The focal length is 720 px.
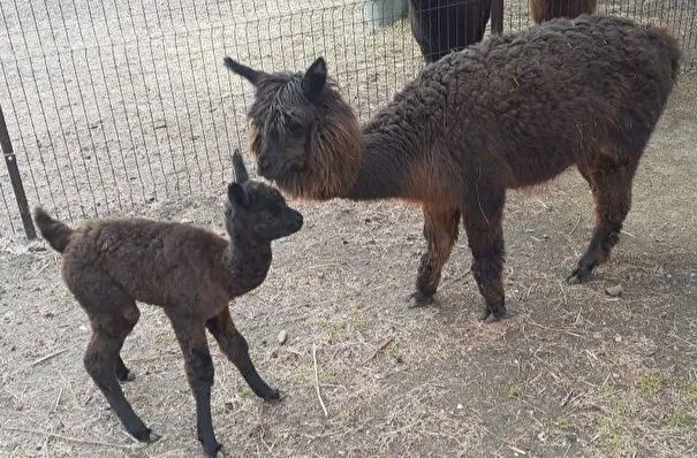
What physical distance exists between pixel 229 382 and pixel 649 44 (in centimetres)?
285

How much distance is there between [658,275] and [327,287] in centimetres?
198

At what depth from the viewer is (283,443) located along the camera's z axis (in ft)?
10.9

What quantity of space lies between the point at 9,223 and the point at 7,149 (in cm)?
63

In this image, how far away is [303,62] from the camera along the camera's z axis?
8.08 metres

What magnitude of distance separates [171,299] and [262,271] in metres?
0.40

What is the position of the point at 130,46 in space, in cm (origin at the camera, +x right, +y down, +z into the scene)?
(-267, -224, 881)

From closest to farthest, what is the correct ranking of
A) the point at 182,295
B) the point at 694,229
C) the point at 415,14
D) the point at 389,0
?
the point at 182,295, the point at 694,229, the point at 415,14, the point at 389,0

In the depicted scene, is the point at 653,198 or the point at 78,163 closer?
the point at 653,198

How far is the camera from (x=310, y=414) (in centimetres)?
348

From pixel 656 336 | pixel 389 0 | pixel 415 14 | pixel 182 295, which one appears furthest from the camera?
pixel 389 0

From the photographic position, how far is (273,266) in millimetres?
4699

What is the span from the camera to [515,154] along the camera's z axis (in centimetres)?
365

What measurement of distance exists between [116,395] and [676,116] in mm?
5264

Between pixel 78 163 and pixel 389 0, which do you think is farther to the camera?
pixel 389 0

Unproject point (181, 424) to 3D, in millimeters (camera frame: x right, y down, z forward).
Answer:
(-805, 941, 3461)

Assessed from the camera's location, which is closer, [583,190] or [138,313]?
[138,313]

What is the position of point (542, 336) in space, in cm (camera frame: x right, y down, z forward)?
(104, 58, 387)

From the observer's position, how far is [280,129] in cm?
315

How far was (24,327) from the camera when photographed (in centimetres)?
426

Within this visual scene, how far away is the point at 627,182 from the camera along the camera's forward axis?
4.13 metres

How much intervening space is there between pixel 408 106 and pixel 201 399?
1736 millimetres

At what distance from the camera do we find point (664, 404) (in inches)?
132
